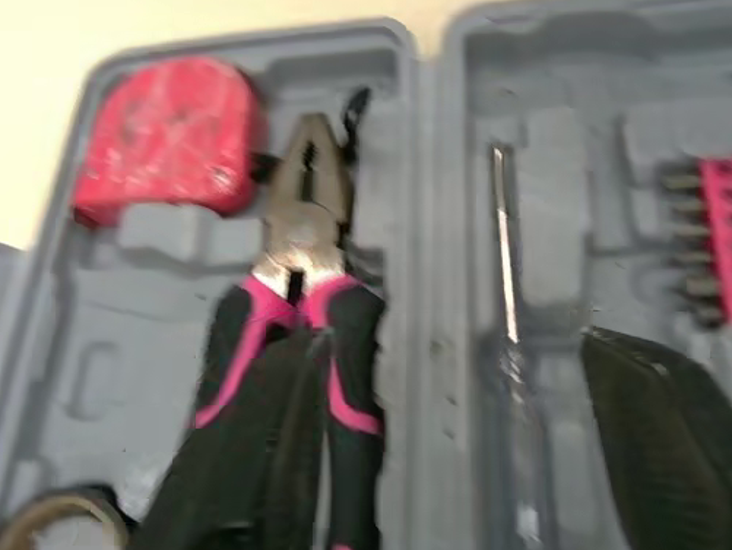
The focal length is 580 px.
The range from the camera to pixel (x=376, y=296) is 6.3 in.
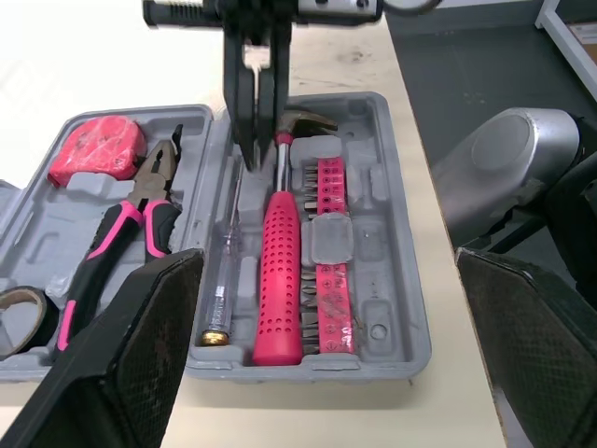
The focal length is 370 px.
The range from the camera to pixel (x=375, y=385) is 6.7 in.
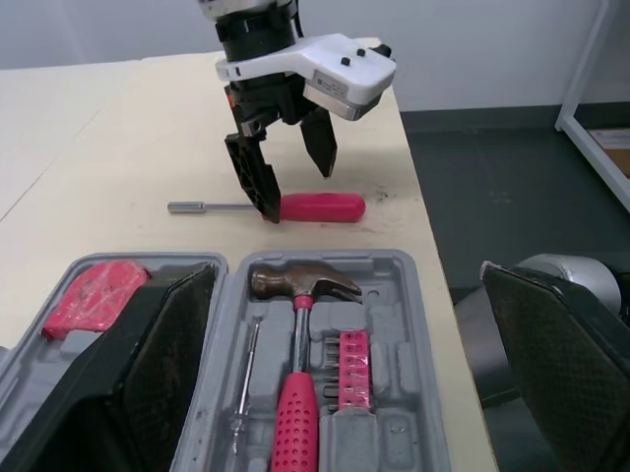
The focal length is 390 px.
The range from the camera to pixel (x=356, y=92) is 8.2 in.
